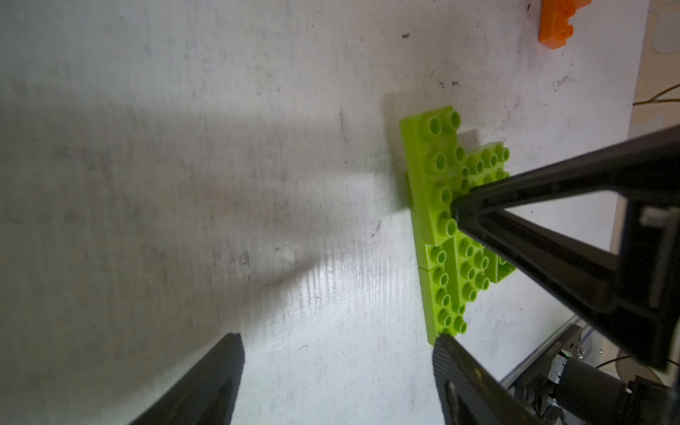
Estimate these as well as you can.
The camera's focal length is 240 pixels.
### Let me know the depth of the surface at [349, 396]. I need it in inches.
5.8 inches

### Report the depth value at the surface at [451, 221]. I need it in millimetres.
140 millimetres

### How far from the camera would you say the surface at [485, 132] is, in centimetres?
18.6 centimetres

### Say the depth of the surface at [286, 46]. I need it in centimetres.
10.2 centimetres

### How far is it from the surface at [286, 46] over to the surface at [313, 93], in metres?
0.021 metres

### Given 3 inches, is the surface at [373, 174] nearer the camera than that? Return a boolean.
false

